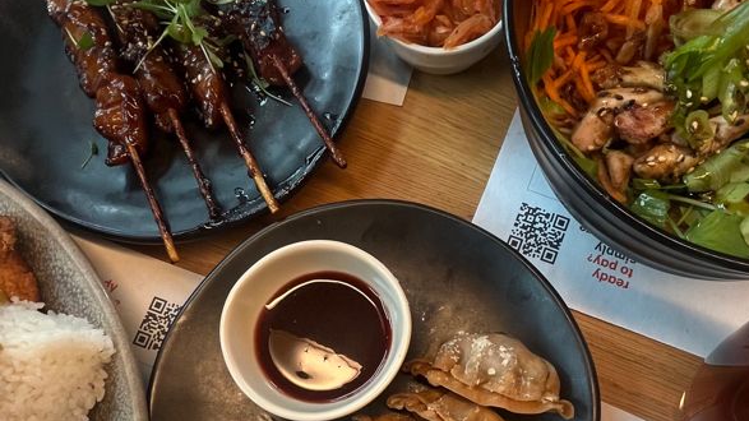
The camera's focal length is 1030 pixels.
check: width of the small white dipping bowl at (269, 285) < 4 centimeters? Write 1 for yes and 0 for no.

0

